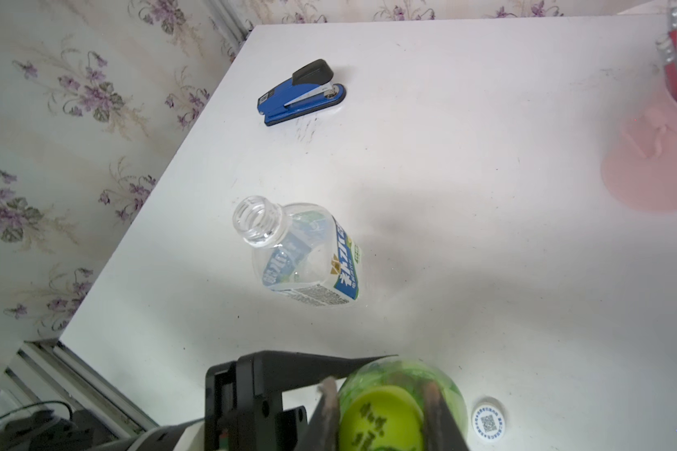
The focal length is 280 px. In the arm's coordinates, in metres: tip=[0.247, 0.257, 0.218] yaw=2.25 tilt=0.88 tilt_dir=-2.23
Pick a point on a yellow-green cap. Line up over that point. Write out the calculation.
Yellow-green cap: at (381, 438)
Where the gripper would land: (381, 400)
Error right in the image ~ 0.003 m
Error up in the image ~ -0.008 m
Image right, in the arm's axes = (cos(yaw), sin(yaw)) = (cos(2.25), sin(2.25)) = (-0.628, 0.778)
Image up, in the arm's axes = (-sin(yaw), cos(yaw)) = (-0.778, -0.628)
Move = error right * image right + error up * image up = 0.003 * (-0.628, 0.778) + (-0.008) * (-0.778, -0.628) = (0.004, 0.007) m
Target = tip + move = (0.247, 0.257) + (0.004, 0.007) = (0.251, 0.264) m
Distance to move = sqrt(0.004**2 + 0.007**2) = 0.008 m
Already lined up (within 0.02 m)? 0.008 < 0.02, so yes
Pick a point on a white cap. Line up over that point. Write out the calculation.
White cap: at (488, 423)
Where the gripper would land: (381, 400)
Error right in the image ~ 0.046 m
Error up in the image ~ -0.038 m
Image right, in the arm's axes = (cos(yaw), sin(yaw)) = (cos(2.25), sin(2.25)) = (-0.628, 0.778)
Image up, in the arm's axes = (-sin(yaw), cos(yaw)) = (-0.778, -0.628)
Move = error right * image right + error up * image up = 0.046 * (-0.628, 0.778) + (-0.038) * (-0.778, -0.628) = (0.001, 0.060) m
Target = tip + move = (0.247, 0.257) + (0.001, 0.060) = (0.248, 0.317) m
Distance to move = sqrt(0.001**2 + 0.060**2) = 0.060 m
Already lined up (within 0.02 m)? 0.060 >= 0.02, so no
